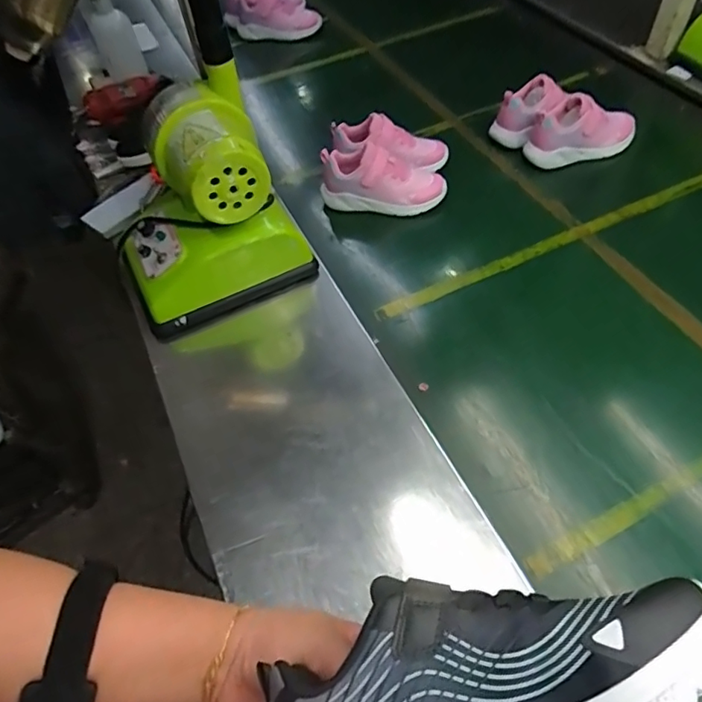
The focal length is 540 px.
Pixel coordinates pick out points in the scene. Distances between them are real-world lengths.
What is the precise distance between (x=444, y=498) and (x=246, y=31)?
3.778ft

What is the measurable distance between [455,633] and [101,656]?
18.8 cm

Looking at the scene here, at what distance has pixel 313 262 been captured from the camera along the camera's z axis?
745 millimetres

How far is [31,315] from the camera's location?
147.0 centimetres

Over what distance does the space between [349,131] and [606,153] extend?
1.407ft

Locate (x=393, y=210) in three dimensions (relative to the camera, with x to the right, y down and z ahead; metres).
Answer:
(0.067, -0.220, 0.844)

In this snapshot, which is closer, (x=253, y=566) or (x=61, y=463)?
(x=253, y=566)

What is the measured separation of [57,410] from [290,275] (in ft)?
3.201

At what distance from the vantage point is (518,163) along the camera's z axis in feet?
3.023

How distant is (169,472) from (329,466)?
896 mm

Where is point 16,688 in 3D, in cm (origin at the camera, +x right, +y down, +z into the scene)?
(-17.0, 17.2, 27.3)

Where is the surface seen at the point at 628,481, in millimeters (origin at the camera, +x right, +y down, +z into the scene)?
(302, 142, 587)

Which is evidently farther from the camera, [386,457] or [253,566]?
[386,457]

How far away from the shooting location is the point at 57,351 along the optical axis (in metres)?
1.446

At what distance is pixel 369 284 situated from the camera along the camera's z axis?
78.8cm

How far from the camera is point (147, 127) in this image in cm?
64.7

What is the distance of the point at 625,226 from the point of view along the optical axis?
805mm

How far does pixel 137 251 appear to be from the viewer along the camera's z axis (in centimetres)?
71.1

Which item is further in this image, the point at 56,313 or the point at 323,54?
the point at 56,313

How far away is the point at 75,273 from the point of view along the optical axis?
148.9cm

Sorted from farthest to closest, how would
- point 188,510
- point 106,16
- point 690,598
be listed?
point 188,510 → point 106,16 → point 690,598

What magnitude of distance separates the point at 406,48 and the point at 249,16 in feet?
1.177

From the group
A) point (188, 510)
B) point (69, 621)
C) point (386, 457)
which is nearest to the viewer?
point (69, 621)
